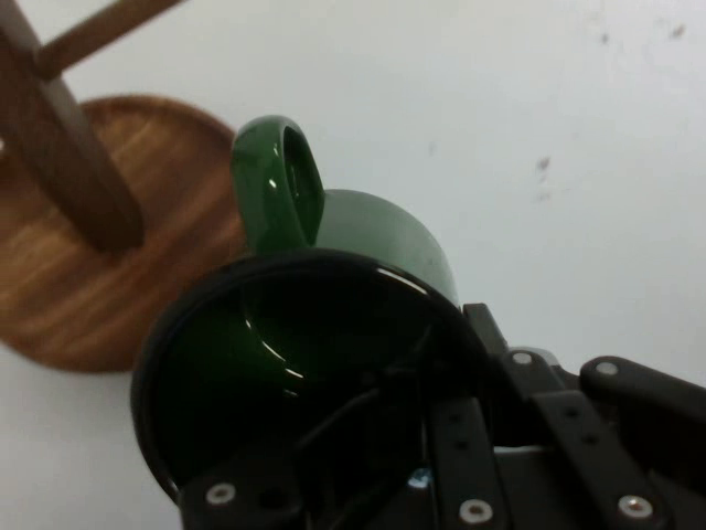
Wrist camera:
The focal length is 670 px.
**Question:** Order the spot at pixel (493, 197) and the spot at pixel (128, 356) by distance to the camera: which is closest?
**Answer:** the spot at pixel (128, 356)

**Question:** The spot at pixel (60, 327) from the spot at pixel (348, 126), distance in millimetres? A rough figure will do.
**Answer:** 191 millimetres

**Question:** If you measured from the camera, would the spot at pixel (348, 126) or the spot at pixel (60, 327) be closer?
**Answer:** the spot at pixel (60, 327)

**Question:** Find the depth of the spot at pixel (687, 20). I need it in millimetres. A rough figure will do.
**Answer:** 440 millimetres

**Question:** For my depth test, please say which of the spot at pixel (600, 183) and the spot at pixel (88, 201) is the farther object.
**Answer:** the spot at pixel (600, 183)

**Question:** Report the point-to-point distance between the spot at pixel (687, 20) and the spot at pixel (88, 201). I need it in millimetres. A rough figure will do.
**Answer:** 391 millimetres

